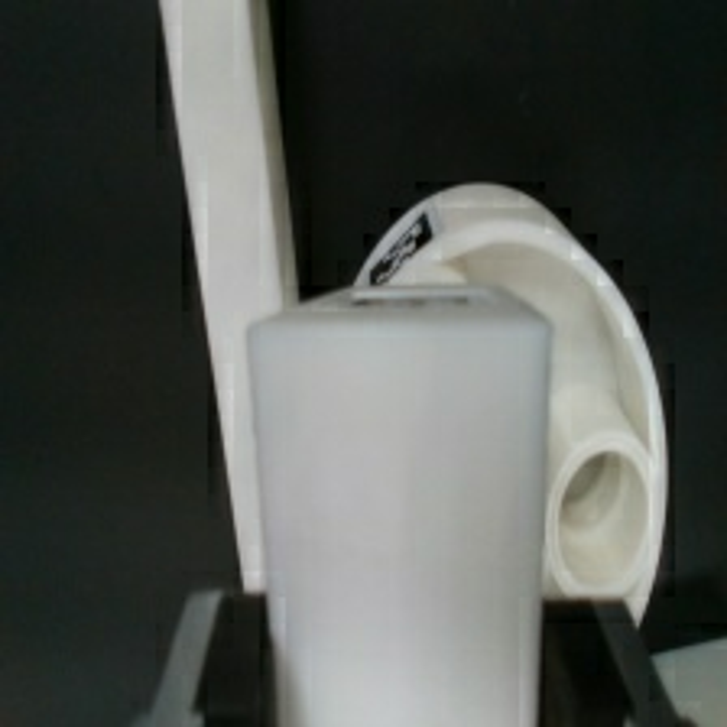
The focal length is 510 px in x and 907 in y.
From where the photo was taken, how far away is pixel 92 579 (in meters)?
0.182

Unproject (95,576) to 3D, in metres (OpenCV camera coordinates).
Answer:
(-0.096, 0.043, 0.182)

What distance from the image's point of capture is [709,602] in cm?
19.1

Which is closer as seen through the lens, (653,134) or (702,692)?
(653,134)

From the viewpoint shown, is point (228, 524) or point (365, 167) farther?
point (228, 524)

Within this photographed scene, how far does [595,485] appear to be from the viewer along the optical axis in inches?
6.61

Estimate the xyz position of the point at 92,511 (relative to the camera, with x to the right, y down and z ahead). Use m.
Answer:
(-0.095, 0.030, 0.177)

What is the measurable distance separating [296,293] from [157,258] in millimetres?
44

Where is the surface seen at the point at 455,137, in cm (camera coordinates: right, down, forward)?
(2.7, -3.8, 15.6)

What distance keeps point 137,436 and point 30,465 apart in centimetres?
3.7

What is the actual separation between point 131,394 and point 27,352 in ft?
0.107

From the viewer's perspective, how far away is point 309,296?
0.164 metres

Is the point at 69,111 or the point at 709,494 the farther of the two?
the point at 709,494

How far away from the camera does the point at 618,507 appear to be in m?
0.164

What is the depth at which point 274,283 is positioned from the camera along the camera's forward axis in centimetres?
13.3

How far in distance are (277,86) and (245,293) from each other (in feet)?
0.134

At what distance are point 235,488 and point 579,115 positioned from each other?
0.119 meters

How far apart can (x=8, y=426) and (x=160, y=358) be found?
53 millimetres

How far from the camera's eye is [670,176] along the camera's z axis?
0.523ft

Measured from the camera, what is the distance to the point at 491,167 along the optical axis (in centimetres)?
15.8

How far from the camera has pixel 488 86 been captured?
0.153 meters
